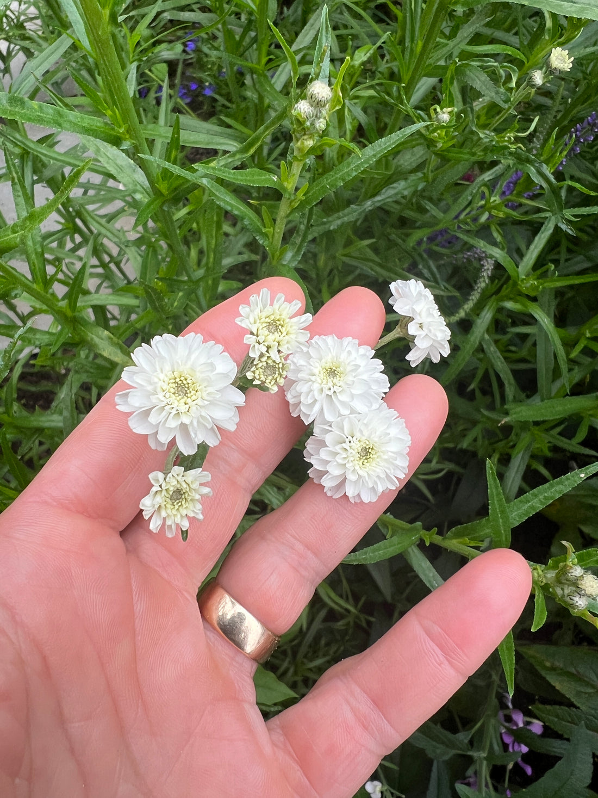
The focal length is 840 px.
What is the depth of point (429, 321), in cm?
22.9
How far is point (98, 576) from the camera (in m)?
0.213
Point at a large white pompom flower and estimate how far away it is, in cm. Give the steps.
Position in the image: (181, 392)
Opposite edges: (124, 377), (240, 406)
Apparent size = √((240 - 124)² + (406 - 377)²) = 120 px
Physical size ≈ 2.8 cm
Depth = focal length · physical size / apparent size = 840 · 2.8 / 120 = 19.6 cm
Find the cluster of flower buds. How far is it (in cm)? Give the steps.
Position in the image: (312, 393)
Opposite edges: (130, 426), (446, 352)
Apparent size = √((446 - 130)² + (426 - 352)²) = 325 px
Physical size ≈ 8.1 cm
Depth = focal length · physical size / apparent size = 840 · 8.1 / 325 = 20.9 cm
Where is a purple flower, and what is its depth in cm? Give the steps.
Position in the image: (517, 724)
Opposite edges: (507, 695), (529, 775)
Apparent size = √((529 - 507)² + (775 - 695)²) = 83 px
Physical size ≈ 2.8 cm
Depth = focal length · physical size / apparent size = 840 · 2.8 / 83 = 28.3 cm
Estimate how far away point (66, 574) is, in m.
0.209
